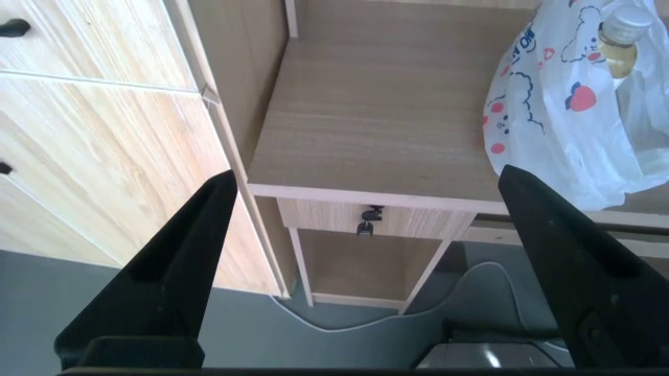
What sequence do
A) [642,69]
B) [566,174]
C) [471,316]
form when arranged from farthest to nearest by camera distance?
[471,316] → [642,69] → [566,174]

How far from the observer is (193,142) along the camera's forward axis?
447 mm

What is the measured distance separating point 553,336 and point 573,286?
1.12 meters

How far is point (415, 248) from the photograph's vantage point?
0.84 m

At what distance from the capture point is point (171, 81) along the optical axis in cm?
36.4

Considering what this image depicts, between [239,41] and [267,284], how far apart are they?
630 mm

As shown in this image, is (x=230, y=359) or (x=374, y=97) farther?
(x=230, y=359)

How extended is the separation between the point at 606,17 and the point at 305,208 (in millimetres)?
404

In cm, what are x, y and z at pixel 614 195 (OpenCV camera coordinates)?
(29.0, -0.1, 35.7)

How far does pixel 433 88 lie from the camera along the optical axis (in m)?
0.54

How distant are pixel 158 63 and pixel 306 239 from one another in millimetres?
469

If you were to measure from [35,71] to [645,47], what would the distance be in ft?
2.42

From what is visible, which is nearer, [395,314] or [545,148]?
[545,148]

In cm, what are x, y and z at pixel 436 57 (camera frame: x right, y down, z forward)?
(17.6, -23.3, 58.5)

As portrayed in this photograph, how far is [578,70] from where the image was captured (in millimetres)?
342

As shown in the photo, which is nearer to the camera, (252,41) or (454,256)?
(252,41)

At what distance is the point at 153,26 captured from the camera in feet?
1.03

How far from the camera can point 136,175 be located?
1.760ft

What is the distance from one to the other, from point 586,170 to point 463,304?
2.541ft

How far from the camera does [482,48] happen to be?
601 millimetres

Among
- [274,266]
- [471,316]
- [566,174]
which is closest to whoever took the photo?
[566,174]

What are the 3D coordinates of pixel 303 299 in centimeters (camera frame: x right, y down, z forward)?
(-8.4, 30.6, 104.8)

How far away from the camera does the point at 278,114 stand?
0.51 metres
